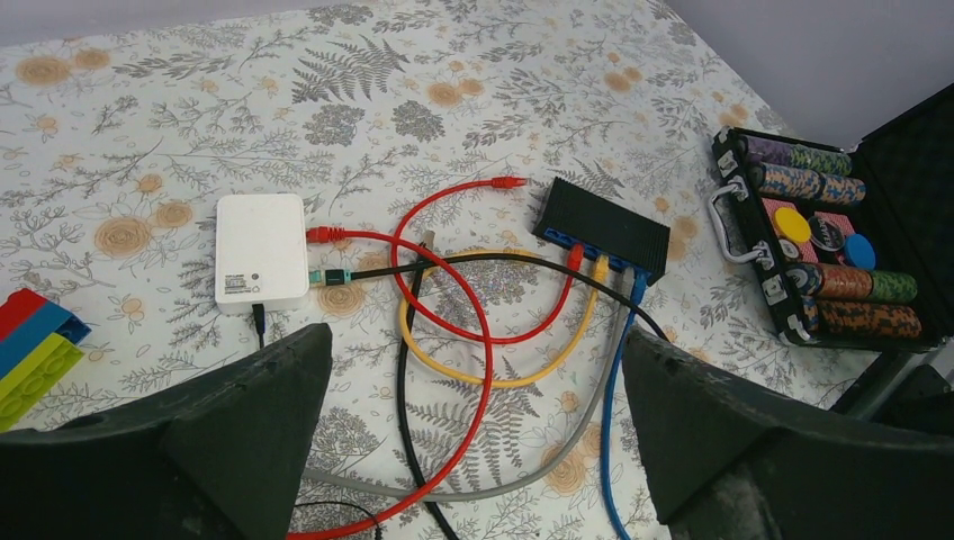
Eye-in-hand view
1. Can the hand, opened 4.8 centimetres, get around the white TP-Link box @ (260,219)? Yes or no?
no
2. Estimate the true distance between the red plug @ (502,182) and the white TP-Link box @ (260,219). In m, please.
It's about 0.241 metres.
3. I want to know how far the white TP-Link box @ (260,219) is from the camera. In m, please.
Approximately 0.410 metres.
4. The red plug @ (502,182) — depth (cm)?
Estimated at 51.5 centimetres.
